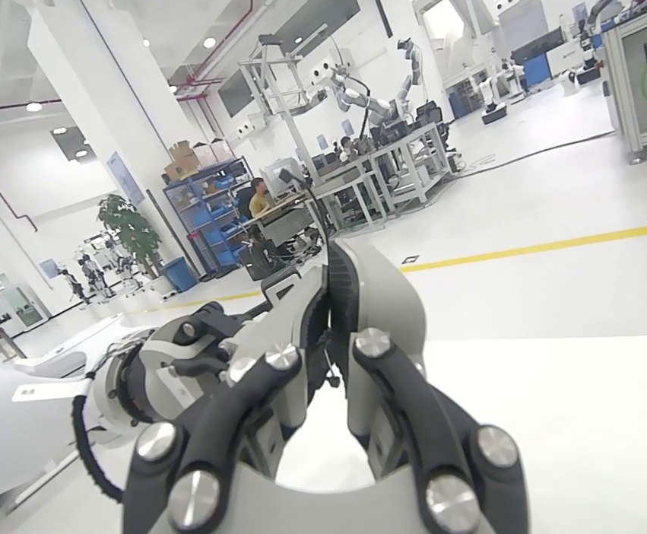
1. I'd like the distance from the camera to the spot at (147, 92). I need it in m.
approximately 4.746 metres
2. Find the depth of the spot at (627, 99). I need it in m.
approximately 2.269 metres
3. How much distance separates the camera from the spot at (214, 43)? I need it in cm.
approximately 641.7 centimetres
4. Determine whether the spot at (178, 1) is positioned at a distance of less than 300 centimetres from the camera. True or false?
false
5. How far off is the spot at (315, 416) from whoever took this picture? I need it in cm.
approximately 48.6 centimetres
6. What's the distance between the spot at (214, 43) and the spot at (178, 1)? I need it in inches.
approximately 37.3 inches
